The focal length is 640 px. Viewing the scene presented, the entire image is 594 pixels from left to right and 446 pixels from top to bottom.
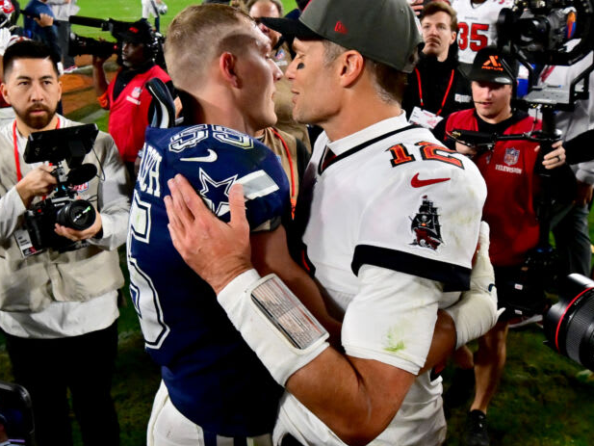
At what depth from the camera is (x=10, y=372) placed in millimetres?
4065

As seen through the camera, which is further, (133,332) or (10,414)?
(133,332)

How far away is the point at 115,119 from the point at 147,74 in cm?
41

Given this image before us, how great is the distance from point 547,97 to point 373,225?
243cm

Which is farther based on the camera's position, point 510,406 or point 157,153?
point 510,406

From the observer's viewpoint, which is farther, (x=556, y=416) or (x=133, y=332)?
(x=133, y=332)

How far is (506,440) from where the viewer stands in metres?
3.53

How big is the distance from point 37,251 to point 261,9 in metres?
2.97

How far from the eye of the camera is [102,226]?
2638 millimetres

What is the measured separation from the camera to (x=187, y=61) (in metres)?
2.01

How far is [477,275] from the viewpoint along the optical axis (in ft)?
5.65

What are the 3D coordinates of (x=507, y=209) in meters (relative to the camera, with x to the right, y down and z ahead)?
(1.17, -0.08, 3.60)

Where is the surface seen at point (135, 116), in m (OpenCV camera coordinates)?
(-1.02, -0.67, 4.03)

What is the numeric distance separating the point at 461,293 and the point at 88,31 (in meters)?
18.8

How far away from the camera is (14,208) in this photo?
2.51 meters

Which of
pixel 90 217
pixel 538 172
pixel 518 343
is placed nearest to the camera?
pixel 90 217

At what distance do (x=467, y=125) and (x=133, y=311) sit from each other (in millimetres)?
2721

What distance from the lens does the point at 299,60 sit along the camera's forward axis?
1.74m

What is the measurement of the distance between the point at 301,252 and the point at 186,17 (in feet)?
3.16

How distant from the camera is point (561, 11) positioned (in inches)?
144

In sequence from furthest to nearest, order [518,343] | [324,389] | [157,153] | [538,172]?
[518,343]
[538,172]
[157,153]
[324,389]

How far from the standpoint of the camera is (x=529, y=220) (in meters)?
3.62

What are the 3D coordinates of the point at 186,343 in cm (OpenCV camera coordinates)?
(-29, 32, 171)
